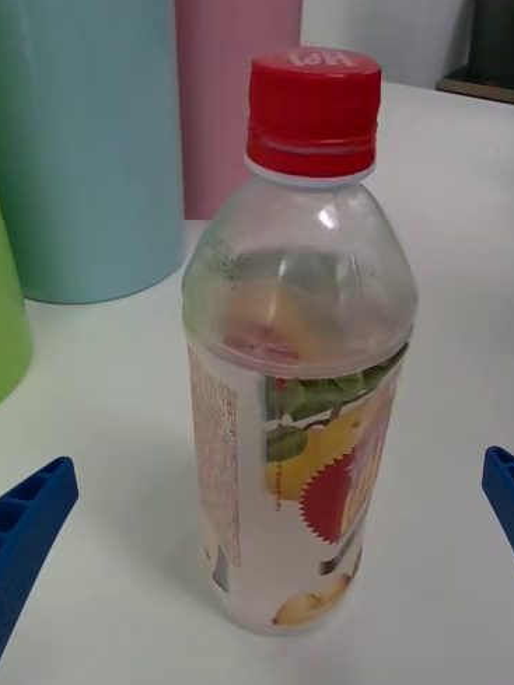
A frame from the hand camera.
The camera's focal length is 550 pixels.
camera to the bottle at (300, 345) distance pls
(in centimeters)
13.4
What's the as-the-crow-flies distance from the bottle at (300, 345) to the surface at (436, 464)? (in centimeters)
18.9
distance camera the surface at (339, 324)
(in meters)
0.132
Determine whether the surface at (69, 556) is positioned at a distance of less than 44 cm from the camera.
yes
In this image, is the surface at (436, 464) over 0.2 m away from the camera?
yes
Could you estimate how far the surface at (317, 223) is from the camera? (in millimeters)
127
